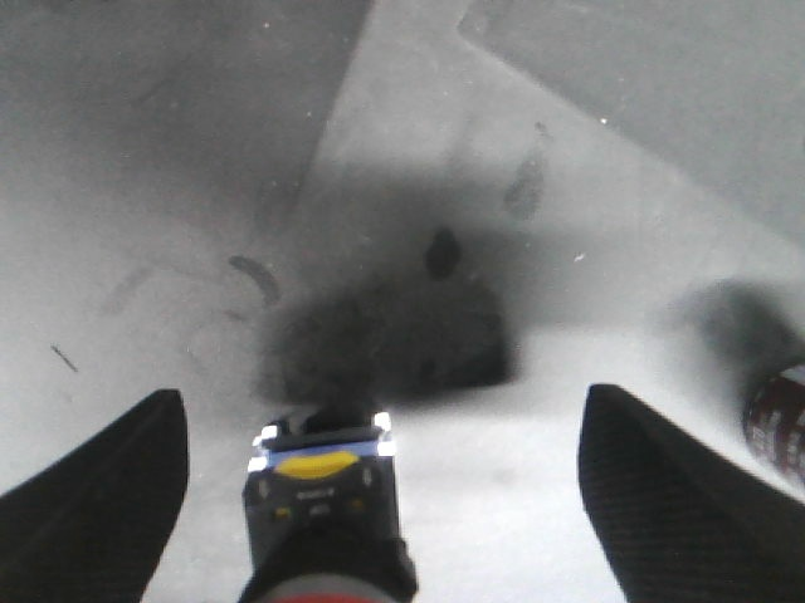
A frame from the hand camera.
Prompt: What lateral correction lines the TCP up with the yellow button at (322, 465) in metres?
Response: left 0.011 m

